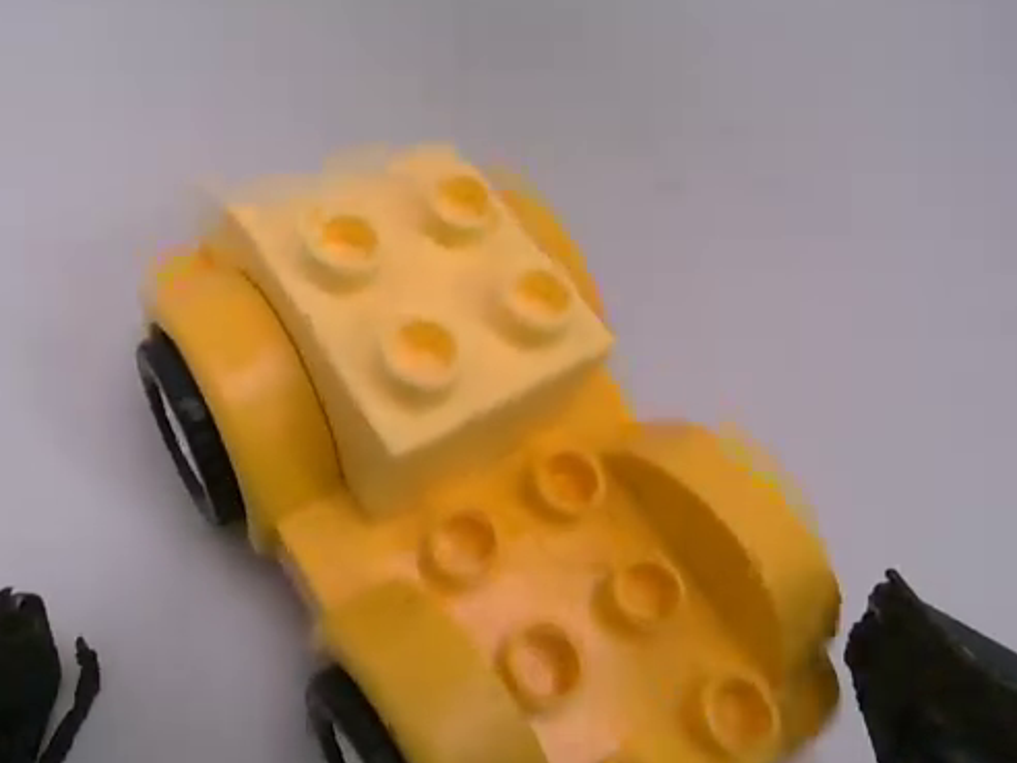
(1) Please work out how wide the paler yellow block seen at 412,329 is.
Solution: 3.2 centimetres
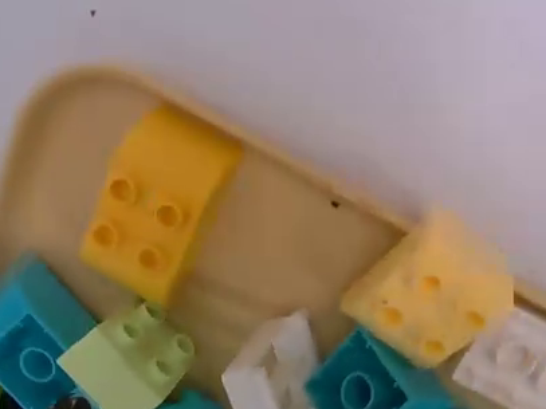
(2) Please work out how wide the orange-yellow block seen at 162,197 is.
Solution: 3.3 centimetres
